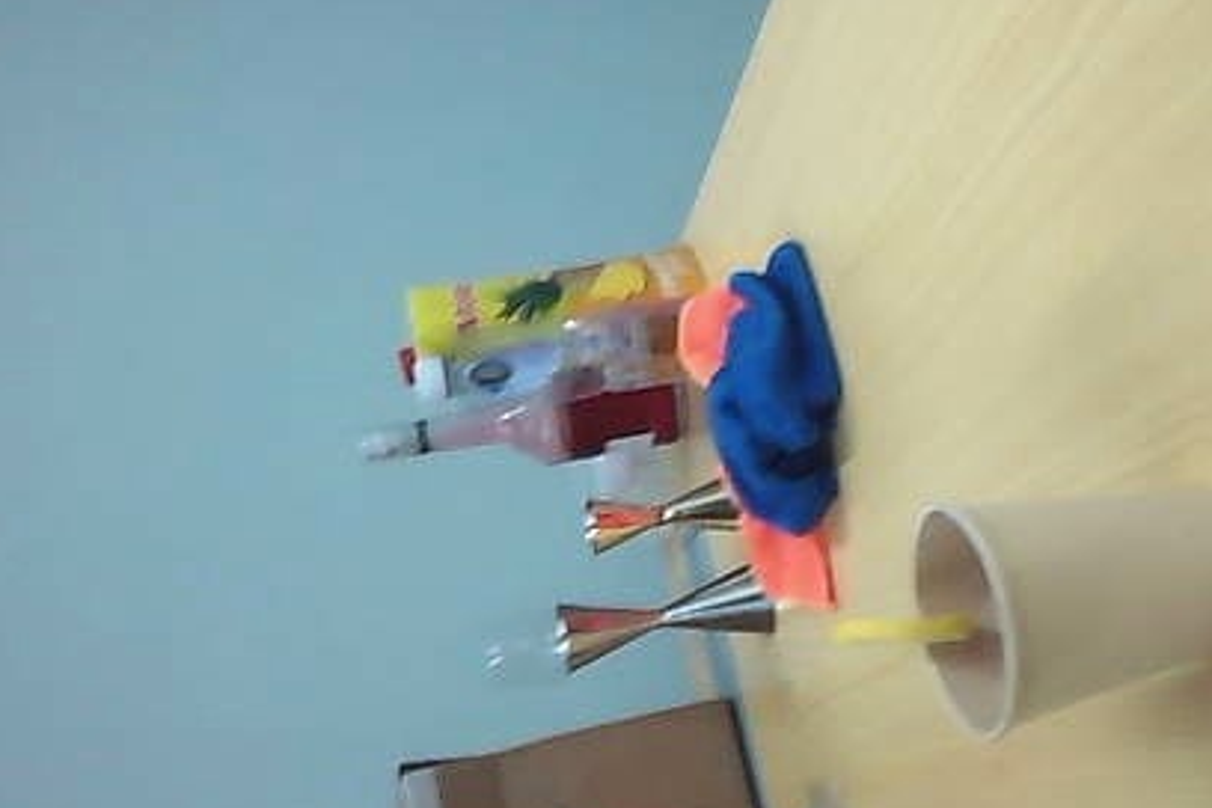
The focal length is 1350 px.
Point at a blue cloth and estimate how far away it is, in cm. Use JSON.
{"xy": [776, 381], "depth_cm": 78.7}
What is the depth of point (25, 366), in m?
2.005
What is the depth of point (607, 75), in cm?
243.4
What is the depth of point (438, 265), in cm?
222.6
